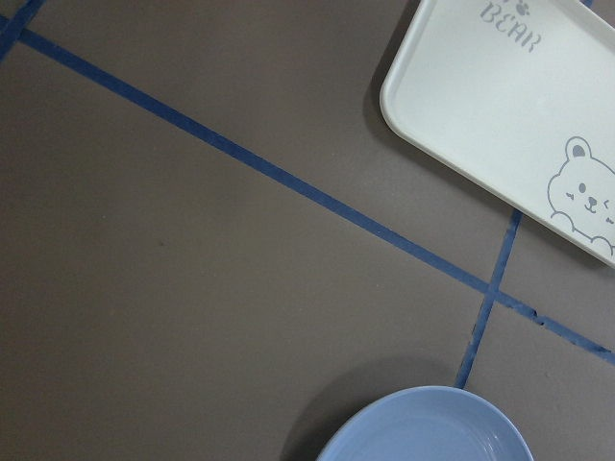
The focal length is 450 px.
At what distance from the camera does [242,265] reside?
31.3 cm

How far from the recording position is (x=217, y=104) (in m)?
0.321

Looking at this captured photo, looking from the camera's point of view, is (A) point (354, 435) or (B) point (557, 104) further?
(B) point (557, 104)

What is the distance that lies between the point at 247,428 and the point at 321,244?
13.7 centimetres

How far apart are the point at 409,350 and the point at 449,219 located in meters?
0.111

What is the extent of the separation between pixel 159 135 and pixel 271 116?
82 millimetres

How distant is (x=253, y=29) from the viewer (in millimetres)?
335

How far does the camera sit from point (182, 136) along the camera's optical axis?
0.311 m

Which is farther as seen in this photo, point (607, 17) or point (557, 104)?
point (607, 17)

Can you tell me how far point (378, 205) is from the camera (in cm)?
35.0

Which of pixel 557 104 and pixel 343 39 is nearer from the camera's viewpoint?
pixel 343 39

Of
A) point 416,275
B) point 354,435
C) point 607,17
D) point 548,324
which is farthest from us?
point 607,17

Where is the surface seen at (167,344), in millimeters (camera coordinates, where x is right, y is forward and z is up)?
(-92, 293, -73)

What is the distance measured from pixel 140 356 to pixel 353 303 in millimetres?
151

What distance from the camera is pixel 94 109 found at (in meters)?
0.296

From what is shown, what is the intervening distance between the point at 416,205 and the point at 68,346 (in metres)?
0.266

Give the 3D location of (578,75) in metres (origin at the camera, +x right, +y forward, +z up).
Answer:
(0.257, 0.423, 0.150)

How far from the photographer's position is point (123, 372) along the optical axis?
0.928 ft

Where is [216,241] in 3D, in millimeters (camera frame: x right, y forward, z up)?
(-63, 310, -6)

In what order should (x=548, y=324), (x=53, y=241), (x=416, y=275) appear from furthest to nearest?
(x=548, y=324)
(x=416, y=275)
(x=53, y=241)

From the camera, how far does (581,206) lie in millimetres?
407

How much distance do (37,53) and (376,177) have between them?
9.78 inches

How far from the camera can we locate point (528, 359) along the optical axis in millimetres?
378
